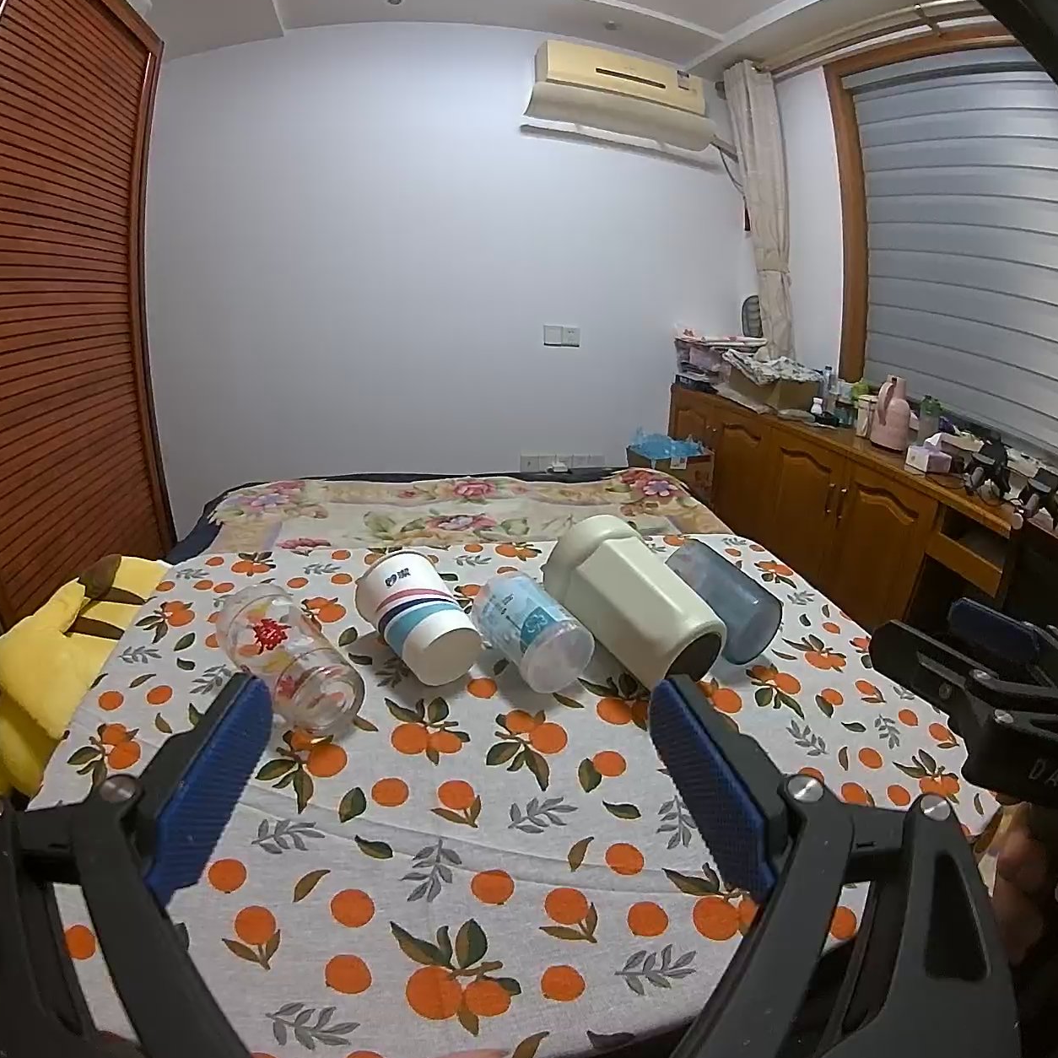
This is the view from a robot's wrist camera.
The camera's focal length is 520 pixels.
From what you can see, is the white paper cup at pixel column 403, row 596 too wide to fit between fingers opened to 2.7 centimeters?
Yes.
Toward which side of the frame must the orange-print cloth at pixel column 488, row 866 be moved to get to the yellow plush toy? Say left or right.
Left.
Keeping the white paper cup where it is, which way must the yellow plush toy be moved to reach it, right or left?
Right.
Does sliding the yellow plush toy across to the orange-print cloth at pixel column 488, row 866 bring it closer to the camera or take it farther from the camera?
Closer.
Camera-relative depth: does the orange-print cloth at pixel column 488, row 866 move closer or farther to get to the white paper cup?
Farther.
